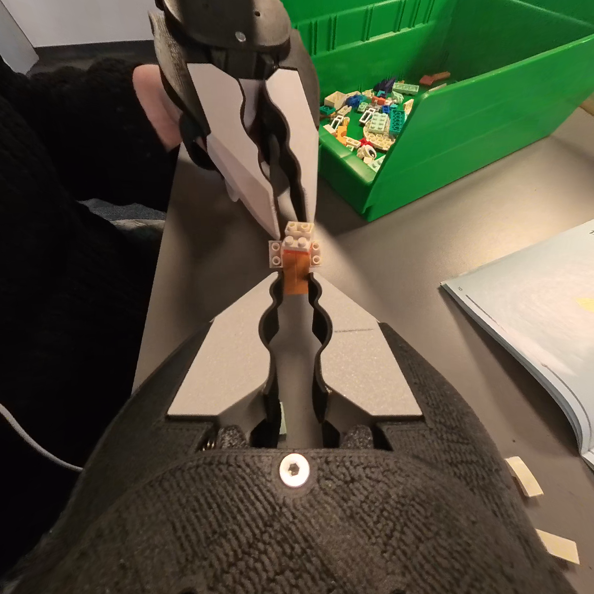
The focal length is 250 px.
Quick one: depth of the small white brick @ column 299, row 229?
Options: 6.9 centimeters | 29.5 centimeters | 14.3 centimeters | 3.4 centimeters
14.3 centimeters
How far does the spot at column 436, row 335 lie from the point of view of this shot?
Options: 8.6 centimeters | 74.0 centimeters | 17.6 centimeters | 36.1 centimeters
17.6 centimeters
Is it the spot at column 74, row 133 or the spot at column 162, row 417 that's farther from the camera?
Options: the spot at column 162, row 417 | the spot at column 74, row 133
the spot at column 74, row 133
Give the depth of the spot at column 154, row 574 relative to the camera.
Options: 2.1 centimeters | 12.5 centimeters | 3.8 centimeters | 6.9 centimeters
3.8 centimeters
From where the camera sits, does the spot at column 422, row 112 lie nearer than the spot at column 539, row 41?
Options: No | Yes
Yes
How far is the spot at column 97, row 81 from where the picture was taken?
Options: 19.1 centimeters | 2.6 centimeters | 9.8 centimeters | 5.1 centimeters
19.1 centimeters
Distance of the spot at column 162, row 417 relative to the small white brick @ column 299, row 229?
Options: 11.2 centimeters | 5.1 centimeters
11.2 centimeters
